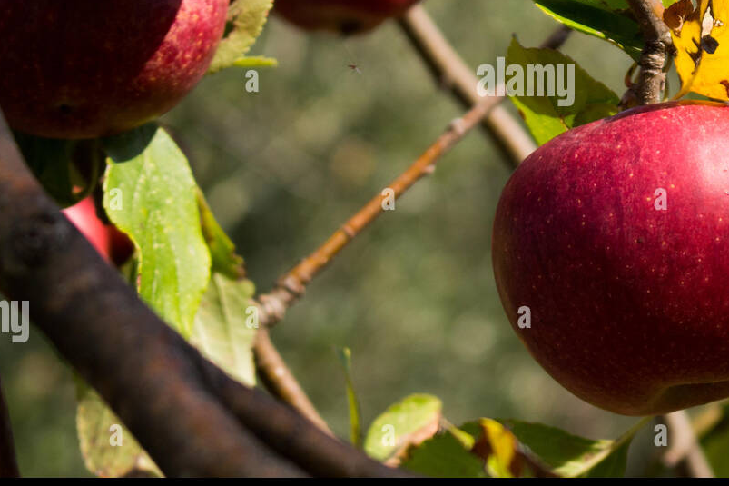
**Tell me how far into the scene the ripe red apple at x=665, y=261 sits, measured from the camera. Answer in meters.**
0.323

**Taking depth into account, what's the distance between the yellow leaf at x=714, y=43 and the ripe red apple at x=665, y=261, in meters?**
0.046

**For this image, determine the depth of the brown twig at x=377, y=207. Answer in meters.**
0.447

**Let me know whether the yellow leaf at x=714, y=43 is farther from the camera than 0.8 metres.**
no

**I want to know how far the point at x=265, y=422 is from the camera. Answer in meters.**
0.234

